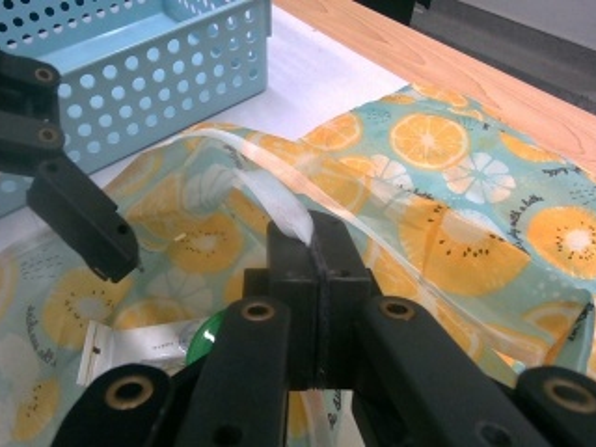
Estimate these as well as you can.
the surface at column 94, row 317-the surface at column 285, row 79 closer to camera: the surface at column 94, row 317
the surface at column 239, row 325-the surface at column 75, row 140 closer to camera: the surface at column 239, row 325
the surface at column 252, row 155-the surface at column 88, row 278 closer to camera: the surface at column 252, row 155
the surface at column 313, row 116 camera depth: 0.319 meters
